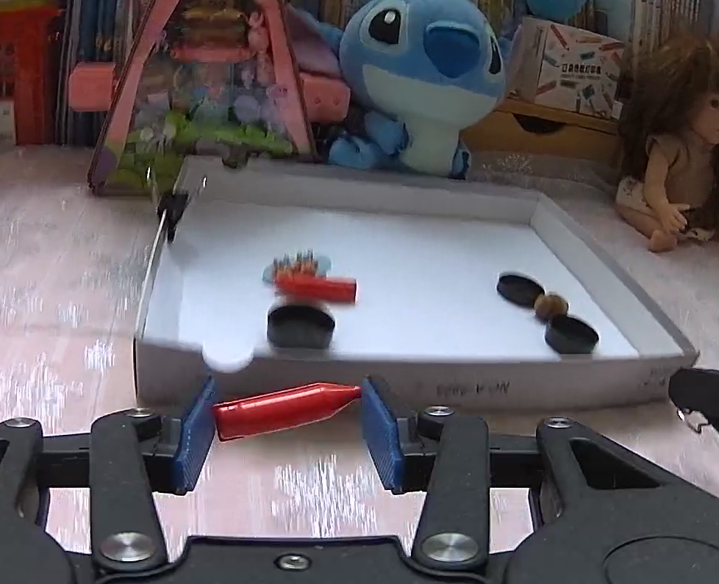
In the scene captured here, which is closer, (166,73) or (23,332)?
(23,332)

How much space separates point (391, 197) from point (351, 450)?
0.826ft

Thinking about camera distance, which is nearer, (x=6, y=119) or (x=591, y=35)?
(x=6, y=119)

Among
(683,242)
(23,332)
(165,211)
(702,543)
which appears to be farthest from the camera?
(683,242)

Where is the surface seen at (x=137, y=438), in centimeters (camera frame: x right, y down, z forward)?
(-4.1, 2.8, 9.4)

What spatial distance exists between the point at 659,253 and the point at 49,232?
532 mm

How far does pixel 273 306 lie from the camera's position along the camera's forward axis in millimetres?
276

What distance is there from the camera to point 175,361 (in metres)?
0.208

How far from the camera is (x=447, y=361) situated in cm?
23.2

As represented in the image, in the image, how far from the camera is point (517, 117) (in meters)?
0.559

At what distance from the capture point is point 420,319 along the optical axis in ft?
1.035

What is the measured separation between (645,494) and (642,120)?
57.1cm

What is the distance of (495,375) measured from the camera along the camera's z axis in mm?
243

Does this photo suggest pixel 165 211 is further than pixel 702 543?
Yes

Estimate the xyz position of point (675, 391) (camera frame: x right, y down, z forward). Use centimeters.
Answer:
(14.2, 4.6, 21.3)

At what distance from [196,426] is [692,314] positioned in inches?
16.57

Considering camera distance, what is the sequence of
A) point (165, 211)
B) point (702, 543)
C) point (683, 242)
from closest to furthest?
point (702, 543)
point (165, 211)
point (683, 242)

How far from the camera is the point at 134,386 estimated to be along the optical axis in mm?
226

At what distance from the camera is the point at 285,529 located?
0.607 feet

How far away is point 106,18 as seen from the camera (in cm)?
40.5

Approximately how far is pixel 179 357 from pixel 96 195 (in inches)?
9.09

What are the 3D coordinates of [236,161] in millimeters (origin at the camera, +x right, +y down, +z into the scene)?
(-93, -99, 404)

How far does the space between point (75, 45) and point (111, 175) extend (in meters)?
0.152
